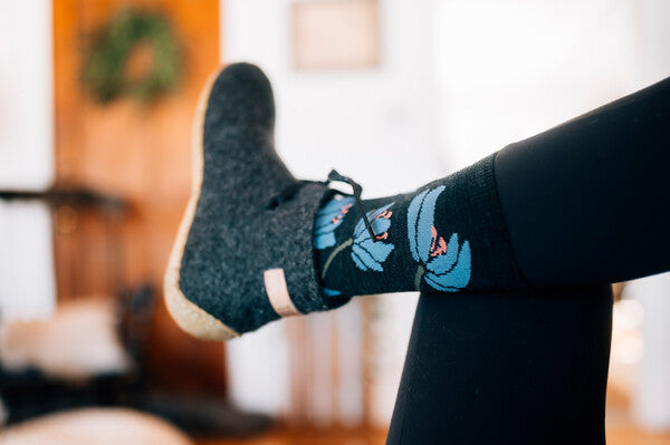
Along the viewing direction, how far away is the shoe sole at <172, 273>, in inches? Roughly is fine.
25in

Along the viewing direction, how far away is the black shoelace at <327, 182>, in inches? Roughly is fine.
23in

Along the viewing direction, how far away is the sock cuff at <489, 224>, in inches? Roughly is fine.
17in

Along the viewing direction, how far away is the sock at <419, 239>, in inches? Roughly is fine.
19in

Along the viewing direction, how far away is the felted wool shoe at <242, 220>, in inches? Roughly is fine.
24in

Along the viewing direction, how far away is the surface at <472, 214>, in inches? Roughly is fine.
18in

